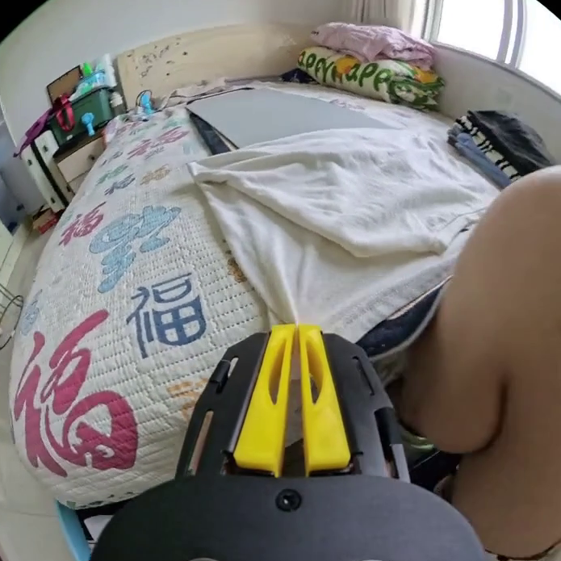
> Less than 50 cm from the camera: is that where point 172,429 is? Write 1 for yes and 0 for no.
1
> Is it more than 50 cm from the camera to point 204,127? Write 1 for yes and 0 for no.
1
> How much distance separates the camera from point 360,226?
Point 360,226 sits about 32.4 cm away.
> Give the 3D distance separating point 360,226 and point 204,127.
Roughly 86.7 cm in a straight line.
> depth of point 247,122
The camera is 75.2 cm from point 247,122.
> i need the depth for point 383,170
That's 42.7 cm.
